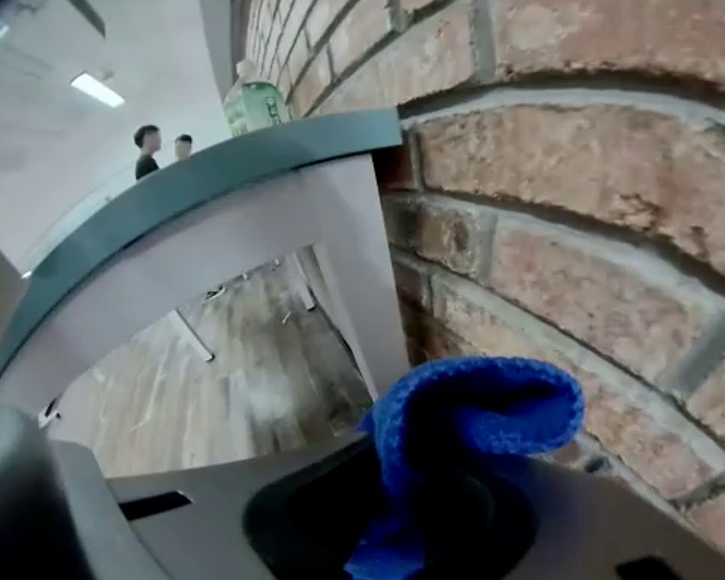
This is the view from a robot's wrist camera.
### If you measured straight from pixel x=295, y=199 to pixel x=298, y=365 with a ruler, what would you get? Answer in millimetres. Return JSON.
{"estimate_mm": 1024}

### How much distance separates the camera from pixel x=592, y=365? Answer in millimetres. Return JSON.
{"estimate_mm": 76}

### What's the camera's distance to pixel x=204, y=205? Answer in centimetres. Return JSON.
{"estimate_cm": 11.8}

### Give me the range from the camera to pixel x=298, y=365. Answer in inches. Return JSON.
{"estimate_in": 40.9}

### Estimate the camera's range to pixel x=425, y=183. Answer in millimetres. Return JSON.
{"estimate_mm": 152}

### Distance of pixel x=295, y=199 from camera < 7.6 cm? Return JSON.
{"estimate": false}

